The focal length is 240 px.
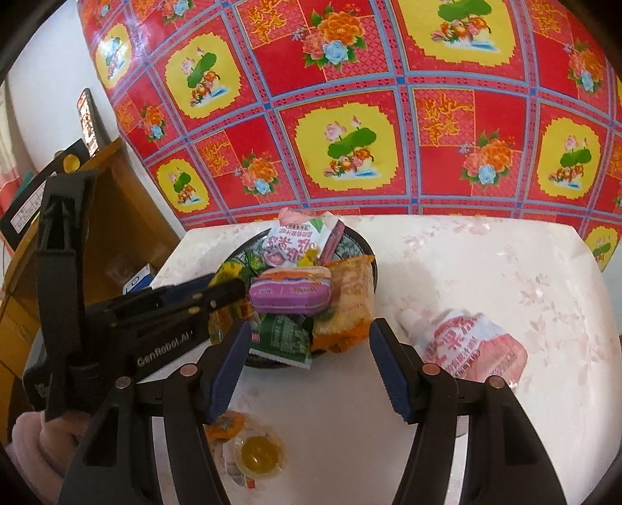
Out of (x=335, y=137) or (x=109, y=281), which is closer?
(x=335, y=137)

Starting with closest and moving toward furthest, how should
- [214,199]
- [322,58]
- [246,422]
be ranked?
[246,422], [322,58], [214,199]

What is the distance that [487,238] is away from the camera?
199 millimetres

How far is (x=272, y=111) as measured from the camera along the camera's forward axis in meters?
0.232

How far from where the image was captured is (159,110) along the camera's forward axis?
25.1 cm

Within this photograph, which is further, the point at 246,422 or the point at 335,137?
the point at 335,137

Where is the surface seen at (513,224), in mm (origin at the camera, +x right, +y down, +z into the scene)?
(229, -40, 196)

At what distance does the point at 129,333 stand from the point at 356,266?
0.541 ft

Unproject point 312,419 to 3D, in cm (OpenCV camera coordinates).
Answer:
(0.1, 11.5, 14.6)

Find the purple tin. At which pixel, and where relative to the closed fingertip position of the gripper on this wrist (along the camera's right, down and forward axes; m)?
(290, 291), offset (-0.015, -0.015, 0.028)

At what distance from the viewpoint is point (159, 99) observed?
23.6cm

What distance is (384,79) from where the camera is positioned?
17.4 centimetres

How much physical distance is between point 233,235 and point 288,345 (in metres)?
0.227

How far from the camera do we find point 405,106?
7.43 inches

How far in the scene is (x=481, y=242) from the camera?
0.198 meters

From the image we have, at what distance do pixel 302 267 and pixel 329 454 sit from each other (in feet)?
0.478

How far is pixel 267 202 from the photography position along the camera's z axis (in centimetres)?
34.5

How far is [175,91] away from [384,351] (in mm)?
365
